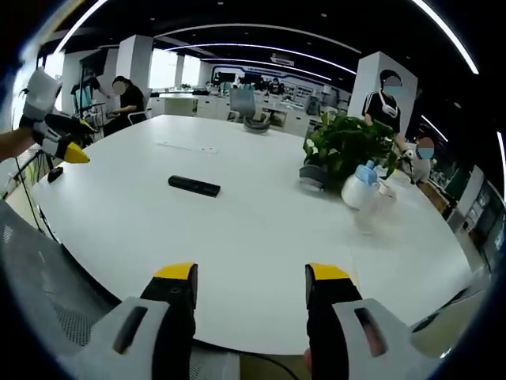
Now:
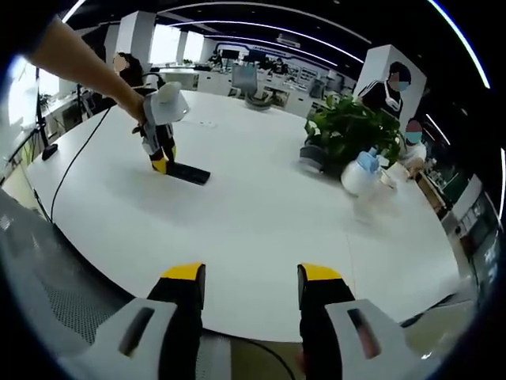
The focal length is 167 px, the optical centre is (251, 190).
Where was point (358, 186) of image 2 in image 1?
[358, 199]
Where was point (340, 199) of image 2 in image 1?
[341, 214]
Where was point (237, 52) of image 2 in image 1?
[233, 75]
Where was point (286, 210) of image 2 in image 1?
[289, 229]
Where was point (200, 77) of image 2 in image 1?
[199, 102]
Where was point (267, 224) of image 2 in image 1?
[271, 244]
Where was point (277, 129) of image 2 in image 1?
[277, 151]
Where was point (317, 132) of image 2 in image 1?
[315, 151]
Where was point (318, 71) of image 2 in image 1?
[313, 87]
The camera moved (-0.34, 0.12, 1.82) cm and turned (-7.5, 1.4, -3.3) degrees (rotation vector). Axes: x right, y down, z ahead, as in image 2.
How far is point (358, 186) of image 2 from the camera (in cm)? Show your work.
In image 1: (358, 199)
Lens distortion: too large to triangulate
Estimated depth ≈ 43.2 cm
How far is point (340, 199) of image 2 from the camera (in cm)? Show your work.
In image 1: (341, 214)
Lens distortion: too large to triangulate
Estimated depth ≈ 44.0 cm
